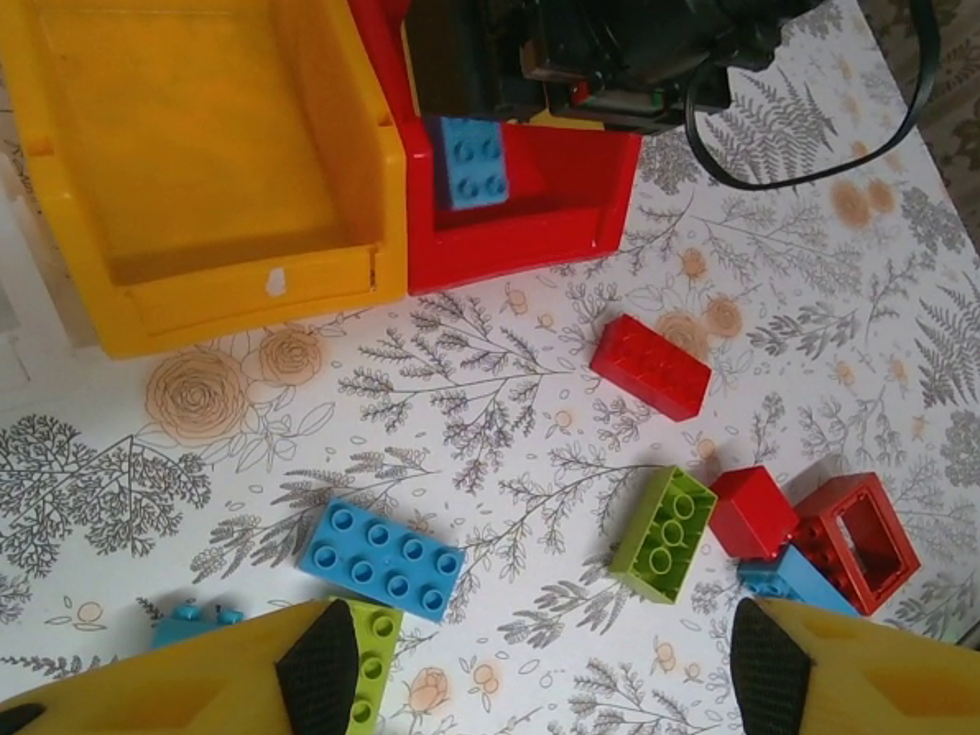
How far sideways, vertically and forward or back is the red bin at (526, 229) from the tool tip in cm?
0.5 centimetres to the left; 1.0 centimetres up; 24.1 centimetres forward.
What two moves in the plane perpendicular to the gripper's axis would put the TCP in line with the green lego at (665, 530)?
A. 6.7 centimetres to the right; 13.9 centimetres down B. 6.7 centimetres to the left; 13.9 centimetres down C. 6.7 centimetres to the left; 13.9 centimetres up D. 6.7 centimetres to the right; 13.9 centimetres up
A.
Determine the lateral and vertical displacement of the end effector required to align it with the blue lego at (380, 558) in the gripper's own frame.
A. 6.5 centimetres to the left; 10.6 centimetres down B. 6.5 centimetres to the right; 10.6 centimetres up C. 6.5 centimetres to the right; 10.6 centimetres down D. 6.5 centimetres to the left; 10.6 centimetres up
A.
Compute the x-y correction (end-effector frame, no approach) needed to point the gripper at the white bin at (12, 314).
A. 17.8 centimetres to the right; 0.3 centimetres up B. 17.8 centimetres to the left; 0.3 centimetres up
B.
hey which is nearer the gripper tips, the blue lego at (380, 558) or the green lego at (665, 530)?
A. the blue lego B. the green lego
A.
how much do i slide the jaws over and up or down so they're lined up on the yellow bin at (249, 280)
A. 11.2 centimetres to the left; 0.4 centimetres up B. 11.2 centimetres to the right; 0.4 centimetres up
A.
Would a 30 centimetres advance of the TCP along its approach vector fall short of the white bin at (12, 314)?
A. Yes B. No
B.
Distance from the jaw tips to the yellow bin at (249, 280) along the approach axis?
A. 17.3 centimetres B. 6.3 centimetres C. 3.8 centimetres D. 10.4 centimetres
A.
